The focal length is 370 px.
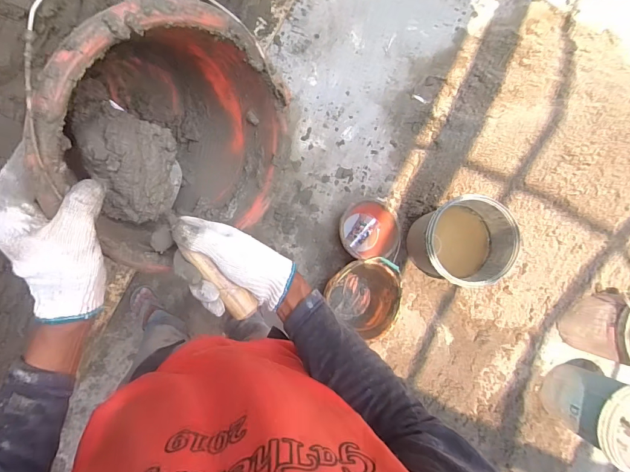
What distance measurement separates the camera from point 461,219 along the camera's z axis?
142.1cm

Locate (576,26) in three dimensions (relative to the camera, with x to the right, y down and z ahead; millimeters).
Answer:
(1108, -893, 1572)

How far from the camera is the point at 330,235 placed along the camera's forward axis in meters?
1.50

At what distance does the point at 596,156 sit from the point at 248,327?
1276 mm

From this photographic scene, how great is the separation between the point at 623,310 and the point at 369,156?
1088 millimetres

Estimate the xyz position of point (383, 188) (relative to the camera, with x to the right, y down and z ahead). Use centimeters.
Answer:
(28.5, -20.2, 153.4)

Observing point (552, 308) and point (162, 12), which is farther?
point (552, 308)

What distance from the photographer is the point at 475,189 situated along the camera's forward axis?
1459mm

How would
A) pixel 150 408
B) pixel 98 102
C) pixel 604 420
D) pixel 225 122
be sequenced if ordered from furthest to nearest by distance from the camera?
pixel 604 420, pixel 225 122, pixel 98 102, pixel 150 408

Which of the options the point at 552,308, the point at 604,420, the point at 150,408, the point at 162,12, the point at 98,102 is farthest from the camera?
the point at 552,308

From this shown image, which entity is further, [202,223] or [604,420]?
[604,420]

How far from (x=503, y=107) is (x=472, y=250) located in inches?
21.91

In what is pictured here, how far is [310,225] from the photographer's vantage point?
58.20 inches

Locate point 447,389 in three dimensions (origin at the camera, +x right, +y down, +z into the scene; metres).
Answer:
(0.538, 0.625, 1.497)

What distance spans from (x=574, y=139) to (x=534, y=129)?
13.0cm

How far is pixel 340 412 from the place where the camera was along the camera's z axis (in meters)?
0.38

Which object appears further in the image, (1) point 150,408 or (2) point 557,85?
(2) point 557,85

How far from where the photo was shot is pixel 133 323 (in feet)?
4.34

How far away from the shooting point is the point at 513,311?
1.55m

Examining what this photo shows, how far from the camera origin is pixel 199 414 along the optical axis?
333mm

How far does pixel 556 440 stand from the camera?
1.58 m

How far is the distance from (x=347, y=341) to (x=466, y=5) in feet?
5.64

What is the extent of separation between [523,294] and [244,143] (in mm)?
1451
